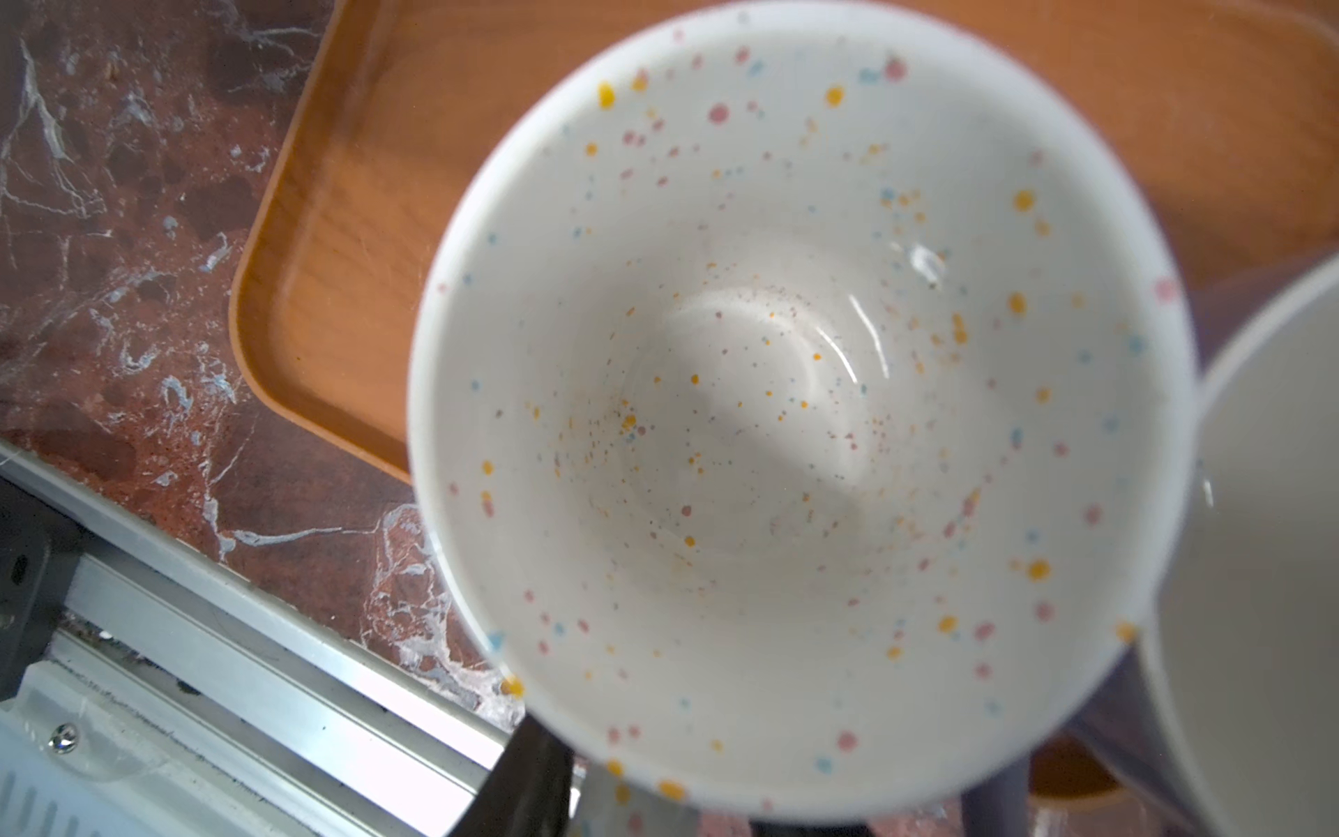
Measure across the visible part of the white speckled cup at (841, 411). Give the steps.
Physical size ≈ 8.5 cm
Edges: (409, 405), (1194, 416)
Apparent size = √((1194 − 409)² + (416 − 405)²) = 785 px
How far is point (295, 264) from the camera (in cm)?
17.2
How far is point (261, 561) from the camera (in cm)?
17.6
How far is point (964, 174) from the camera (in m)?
0.056
